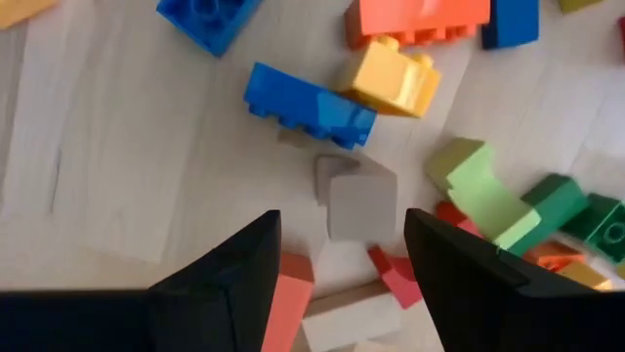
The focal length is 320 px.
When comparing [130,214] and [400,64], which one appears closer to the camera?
[400,64]

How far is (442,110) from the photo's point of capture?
19.3cm

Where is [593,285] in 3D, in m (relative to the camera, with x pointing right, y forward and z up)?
(0.156, 0.176, -0.060)

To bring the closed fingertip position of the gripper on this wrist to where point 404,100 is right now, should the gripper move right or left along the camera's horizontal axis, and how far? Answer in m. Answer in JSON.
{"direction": "right", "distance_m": 0.025}

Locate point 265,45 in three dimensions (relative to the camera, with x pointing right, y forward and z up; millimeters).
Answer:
(-27, 176, 73)

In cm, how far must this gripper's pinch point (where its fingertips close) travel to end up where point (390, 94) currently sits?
5.7

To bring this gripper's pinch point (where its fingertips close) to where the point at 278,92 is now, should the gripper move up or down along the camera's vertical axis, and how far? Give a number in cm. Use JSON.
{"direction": "up", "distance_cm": 5.9}

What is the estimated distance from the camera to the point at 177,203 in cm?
19.0

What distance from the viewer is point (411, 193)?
202 millimetres

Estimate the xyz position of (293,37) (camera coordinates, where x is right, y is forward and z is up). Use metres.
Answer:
(-0.011, 0.177, 0.078)

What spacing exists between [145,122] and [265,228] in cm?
13.0

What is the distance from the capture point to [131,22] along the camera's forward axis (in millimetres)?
168

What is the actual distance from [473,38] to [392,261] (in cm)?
14.1

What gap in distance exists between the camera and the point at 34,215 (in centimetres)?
18.4

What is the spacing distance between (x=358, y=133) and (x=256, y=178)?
6.9cm

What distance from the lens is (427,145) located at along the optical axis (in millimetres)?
196

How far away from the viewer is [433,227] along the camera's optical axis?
88 mm

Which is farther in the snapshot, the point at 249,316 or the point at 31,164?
the point at 31,164

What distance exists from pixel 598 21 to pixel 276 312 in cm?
25.7

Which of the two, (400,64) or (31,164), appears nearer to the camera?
(400,64)

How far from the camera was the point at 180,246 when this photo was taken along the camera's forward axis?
0.196 metres

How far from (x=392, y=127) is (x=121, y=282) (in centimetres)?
19.4

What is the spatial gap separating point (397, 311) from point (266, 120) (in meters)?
0.146

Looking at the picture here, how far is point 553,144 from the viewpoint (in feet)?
0.667

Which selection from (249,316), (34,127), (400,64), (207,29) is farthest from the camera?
(34,127)

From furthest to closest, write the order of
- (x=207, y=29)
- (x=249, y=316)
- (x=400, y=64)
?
(x=207, y=29) > (x=400, y=64) > (x=249, y=316)

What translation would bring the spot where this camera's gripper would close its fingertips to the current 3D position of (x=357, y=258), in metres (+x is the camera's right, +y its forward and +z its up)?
(0.018, 0.099, -0.035)
